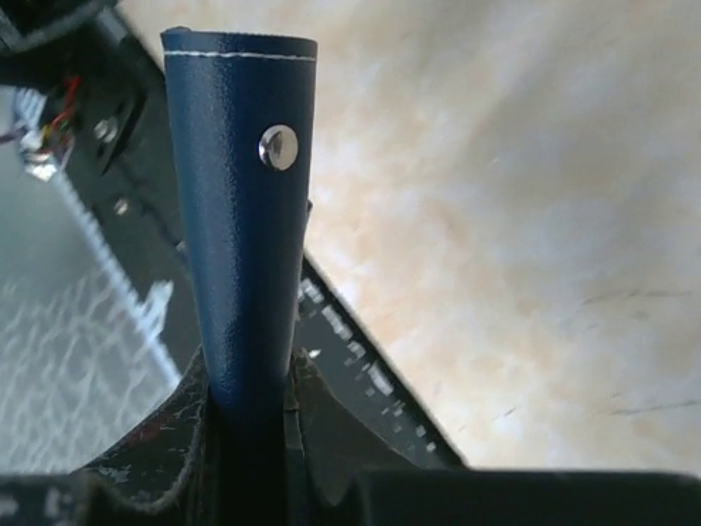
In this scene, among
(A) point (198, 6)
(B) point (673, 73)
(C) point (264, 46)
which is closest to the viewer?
(C) point (264, 46)

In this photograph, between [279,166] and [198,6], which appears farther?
[198,6]

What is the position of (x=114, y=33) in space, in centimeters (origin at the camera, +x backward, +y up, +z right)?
(-38.1, 14.9, -15.3)

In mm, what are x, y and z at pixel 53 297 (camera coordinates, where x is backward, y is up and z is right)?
(-455, -26, -233)

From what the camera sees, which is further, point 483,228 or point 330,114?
point 330,114

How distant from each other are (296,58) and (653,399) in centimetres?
18.8

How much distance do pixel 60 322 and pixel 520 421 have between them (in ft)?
1.167

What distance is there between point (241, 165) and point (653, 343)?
0.592 feet

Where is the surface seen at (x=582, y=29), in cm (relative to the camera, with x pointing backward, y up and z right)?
(-22.2, 8.1, 7.9)

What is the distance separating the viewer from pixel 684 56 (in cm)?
20.5

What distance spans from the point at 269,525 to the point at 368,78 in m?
0.214

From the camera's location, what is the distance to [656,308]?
8.50 inches

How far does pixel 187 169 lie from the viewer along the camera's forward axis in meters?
0.089

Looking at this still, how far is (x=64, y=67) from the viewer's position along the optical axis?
1.312ft

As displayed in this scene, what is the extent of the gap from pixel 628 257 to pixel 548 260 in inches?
1.04

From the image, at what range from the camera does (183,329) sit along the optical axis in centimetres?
36.0

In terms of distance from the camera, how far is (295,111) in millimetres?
88

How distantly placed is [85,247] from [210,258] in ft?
1.210

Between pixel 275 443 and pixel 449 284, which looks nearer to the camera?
pixel 275 443

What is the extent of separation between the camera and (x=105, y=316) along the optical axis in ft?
1.351

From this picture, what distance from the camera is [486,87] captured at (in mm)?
244

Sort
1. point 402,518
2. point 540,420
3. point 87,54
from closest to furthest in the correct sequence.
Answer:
point 402,518 → point 540,420 → point 87,54

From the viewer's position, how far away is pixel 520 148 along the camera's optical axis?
0.238m
